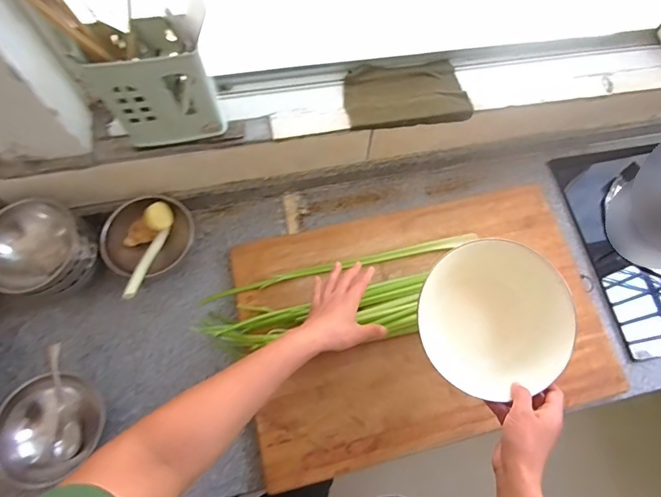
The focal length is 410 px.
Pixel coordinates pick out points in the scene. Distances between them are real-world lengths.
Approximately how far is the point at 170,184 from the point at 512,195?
0.65 m

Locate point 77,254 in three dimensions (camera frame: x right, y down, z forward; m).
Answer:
(-0.384, 0.009, 0.658)

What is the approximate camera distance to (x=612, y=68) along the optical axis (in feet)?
2.37

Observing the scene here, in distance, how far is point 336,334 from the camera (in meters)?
0.52

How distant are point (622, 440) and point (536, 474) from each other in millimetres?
1618

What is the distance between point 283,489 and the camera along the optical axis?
604 mm

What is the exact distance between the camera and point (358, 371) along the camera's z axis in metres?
0.65

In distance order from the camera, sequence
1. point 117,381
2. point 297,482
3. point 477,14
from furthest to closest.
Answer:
point 477,14, point 117,381, point 297,482

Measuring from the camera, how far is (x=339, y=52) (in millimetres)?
762

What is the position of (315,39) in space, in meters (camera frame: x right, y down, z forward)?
(-0.024, -0.364, 0.730)

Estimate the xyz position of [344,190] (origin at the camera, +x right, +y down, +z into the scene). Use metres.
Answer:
(0.030, -0.113, 0.810)

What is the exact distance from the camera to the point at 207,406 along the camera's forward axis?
0.43 metres

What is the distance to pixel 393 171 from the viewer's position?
796 millimetres

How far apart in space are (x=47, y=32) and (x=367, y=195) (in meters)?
0.53

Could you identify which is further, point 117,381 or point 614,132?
point 614,132

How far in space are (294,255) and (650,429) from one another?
5.551ft

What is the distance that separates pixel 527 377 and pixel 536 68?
0.54 meters

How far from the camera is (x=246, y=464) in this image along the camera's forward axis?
0.64 m

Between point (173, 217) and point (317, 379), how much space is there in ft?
1.23

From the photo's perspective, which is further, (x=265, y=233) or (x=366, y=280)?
(x=265, y=233)

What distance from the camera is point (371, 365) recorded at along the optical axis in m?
0.65

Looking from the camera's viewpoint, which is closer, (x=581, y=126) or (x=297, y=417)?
(x=297, y=417)

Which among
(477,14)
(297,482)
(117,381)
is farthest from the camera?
(477,14)
